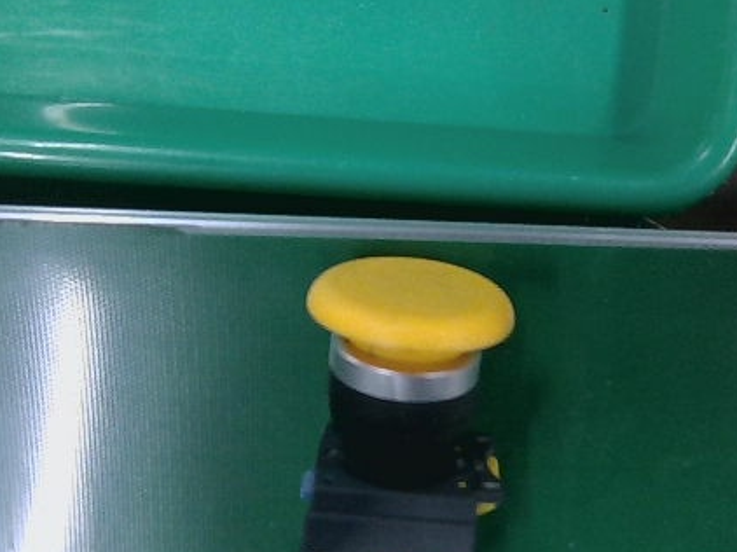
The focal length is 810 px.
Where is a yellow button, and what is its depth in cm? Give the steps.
Position in the image: (409, 313)
Opposite edges: (311, 314), (512, 314)
Apparent span = 512 - 311 = 201 px
True span: about 3.9 cm
Depth = focal length * true span / apparent span = 810 * 3.9 / 201 = 15.7 cm
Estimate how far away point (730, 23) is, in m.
0.211
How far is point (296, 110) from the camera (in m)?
0.232
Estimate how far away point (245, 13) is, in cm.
22.7
